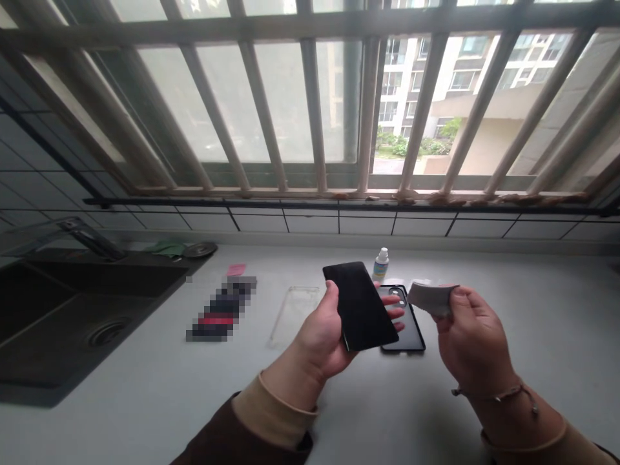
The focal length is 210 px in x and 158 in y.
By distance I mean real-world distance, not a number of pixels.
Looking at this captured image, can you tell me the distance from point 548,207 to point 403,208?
0.339 metres

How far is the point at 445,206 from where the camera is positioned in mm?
469

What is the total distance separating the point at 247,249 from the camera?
0.675 metres

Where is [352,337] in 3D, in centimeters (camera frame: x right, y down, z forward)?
(5.7, 18.4, 26.6)

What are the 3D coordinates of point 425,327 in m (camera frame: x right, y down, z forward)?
(0.216, 0.238, 0.356)

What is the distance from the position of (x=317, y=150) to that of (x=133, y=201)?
569 millimetres

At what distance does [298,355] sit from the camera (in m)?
0.247

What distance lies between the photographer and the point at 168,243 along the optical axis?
26.67 inches

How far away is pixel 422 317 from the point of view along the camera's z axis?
37.9 centimetres

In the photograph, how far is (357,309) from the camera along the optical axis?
0.288 m

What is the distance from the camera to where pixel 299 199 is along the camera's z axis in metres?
0.545

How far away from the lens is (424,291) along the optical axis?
278mm

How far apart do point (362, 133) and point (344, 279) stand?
1.262 ft

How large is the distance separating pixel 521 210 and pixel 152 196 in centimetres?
96.6

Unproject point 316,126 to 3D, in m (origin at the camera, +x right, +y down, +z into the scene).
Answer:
(0.015, -0.280, 0.414)

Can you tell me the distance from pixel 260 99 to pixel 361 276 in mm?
474

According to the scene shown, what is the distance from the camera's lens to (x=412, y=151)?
40.9cm
